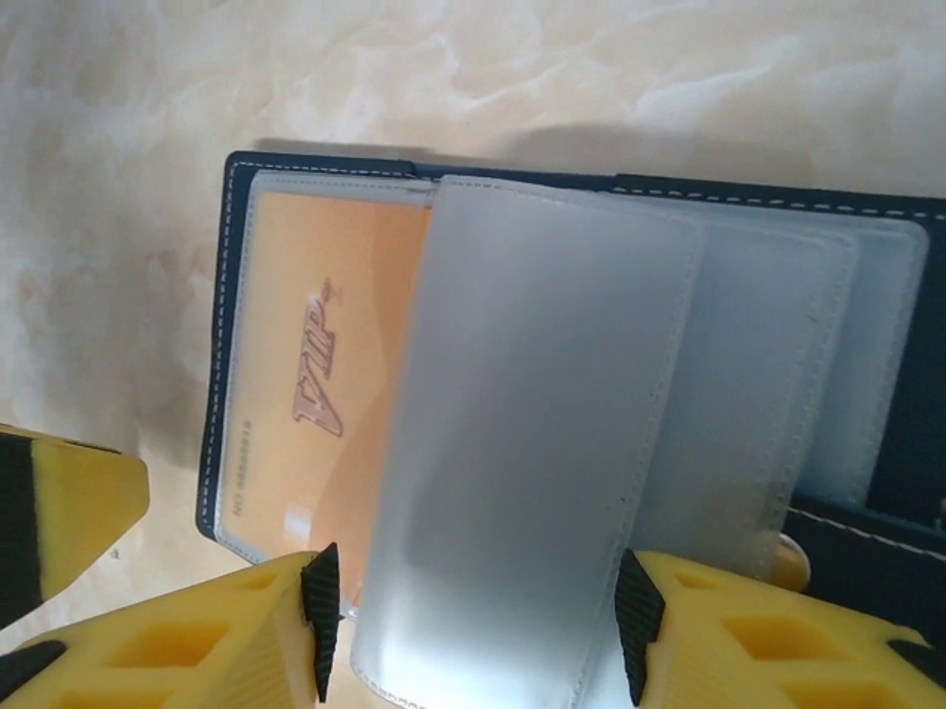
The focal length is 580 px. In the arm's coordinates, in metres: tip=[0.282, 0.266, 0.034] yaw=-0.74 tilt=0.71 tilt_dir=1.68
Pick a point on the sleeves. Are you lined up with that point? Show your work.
Sleeves: pixel (532, 442)
Spot straight below the gripper: (490, 572)
Gap right in the image: about 0.007 m
Gap up in the image: about 0.022 m
Image right, in the arm's axes = (cos(yaw), sin(yaw)) = (cos(-0.74), sin(-0.74)) = (0.738, -0.674)
Image up, in the arm's axes = (-sin(yaw), cos(yaw)) = (0.674, 0.738)
Move = gap right * image right + gap up * image up = 0.007 * (0.738, -0.674) + 0.022 * (0.674, 0.738) = (0.020, 0.012) m
Target = tip + move = (0.282, 0.266) + (0.020, 0.012) = (0.302, 0.278) m
Length of the move = sqrt(0.020^2 + 0.012^2) = 0.023 m
Lined up (within 0.02 m)? 0.023 >= 0.02, so no
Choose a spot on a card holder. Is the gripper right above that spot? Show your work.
Card holder: pixel (232, 296)
Spot straight below the gripper: (490, 572)
Gap right in the image: about -0.083 m
Gap up in the image: about 0.052 m
Image right, in the arm's axes = (cos(yaw), sin(yaw)) = (cos(-0.74), sin(-0.74)) = (0.738, -0.674)
Image up, in the arm's axes = (-sin(yaw), cos(yaw)) = (0.674, 0.738)
Move = gap right * image right + gap up * image up = -0.083 * (0.738, -0.674) + 0.052 * (0.674, 0.738) = (-0.026, 0.094) m
Target = tip + move = (0.282, 0.266) + (-0.026, 0.094) = (0.256, 0.360) m
Length of the move = sqrt((-0.026)^2 + 0.094^2) = 0.098 m
Lined up (within 0.02 m)? 0.098 >= 0.02, so no
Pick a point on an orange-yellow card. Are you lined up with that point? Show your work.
Orange-yellow card: pixel (318, 429)
Spot straight below the gripper: (490, 572)
Gap right in the image: about -0.050 m
Gap up in the image: about 0.019 m
Image right, in the arm's axes = (cos(yaw), sin(yaw)) = (cos(-0.74), sin(-0.74)) = (0.738, -0.674)
Image up, in the arm's axes = (-sin(yaw), cos(yaw)) = (0.674, 0.738)
Move = gap right * image right + gap up * image up = -0.050 * (0.738, -0.674) + 0.019 * (0.674, 0.738) = (-0.024, 0.048) m
Target = tip + move = (0.282, 0.266) + (-0.024, 0.048) = (0.258, 0.314) m
Length of the move = sqrt((-0.024)^2 + 0.048^2) = 0.054 m
Lined up (within 0.02 m)? 0.054 >= 0.02, so no
